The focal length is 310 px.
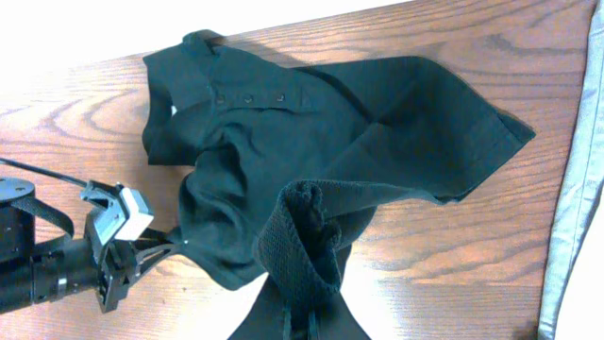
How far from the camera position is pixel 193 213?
1.300ft

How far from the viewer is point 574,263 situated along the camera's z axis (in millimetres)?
299

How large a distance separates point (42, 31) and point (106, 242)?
0.346 meters

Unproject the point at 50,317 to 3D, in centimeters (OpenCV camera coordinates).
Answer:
(-39.5, 23.7, 48.2)

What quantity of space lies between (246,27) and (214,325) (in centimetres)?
41.6

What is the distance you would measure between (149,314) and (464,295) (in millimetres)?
415

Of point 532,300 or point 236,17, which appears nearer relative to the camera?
point 532,300

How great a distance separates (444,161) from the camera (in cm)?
34.5

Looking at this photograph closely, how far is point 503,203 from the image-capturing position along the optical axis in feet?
1.097

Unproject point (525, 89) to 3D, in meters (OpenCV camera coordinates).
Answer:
(0.255, -0.089, 0.342)

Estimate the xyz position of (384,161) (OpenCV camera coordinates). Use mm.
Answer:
(97, -7, 346)

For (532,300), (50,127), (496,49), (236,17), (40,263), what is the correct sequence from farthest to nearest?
(50,127), (236,17), (496,49), (532,300), (40,263)

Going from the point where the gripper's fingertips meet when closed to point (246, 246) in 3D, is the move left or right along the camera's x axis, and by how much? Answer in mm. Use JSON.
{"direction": "left", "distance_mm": 66}

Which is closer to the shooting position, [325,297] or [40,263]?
[325,297]

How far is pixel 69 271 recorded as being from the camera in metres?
0.305

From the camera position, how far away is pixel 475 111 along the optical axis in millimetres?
343

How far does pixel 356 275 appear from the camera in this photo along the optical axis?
367mm

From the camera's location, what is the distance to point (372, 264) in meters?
0.364

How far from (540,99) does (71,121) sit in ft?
2.247

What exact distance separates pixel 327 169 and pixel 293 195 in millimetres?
285

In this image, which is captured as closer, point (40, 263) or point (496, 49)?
point (40, 263)

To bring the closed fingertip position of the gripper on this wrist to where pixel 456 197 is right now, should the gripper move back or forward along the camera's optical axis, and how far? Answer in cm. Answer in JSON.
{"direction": "forward", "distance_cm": 24.2}

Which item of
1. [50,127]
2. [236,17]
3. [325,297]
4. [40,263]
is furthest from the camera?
[50,127]

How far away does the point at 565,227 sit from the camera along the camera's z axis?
0.310 m

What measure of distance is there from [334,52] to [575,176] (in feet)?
0.997

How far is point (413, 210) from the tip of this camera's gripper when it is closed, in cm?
29.7

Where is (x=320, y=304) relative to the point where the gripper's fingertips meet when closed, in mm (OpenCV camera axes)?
(5, -6, -30)
